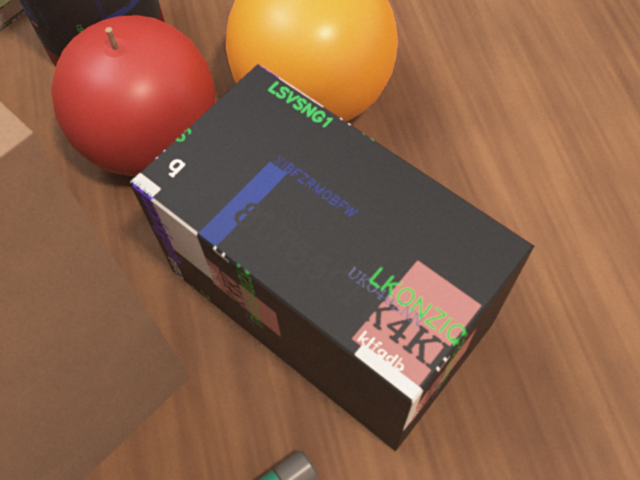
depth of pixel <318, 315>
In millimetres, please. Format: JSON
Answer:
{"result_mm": 227}
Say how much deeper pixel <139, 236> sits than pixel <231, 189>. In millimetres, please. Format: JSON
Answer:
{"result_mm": 78}
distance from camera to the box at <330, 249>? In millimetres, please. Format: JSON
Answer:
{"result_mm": 237}
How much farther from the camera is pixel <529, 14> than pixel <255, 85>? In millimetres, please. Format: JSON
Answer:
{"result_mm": 110}
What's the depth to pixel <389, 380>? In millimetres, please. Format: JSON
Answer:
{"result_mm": 217}
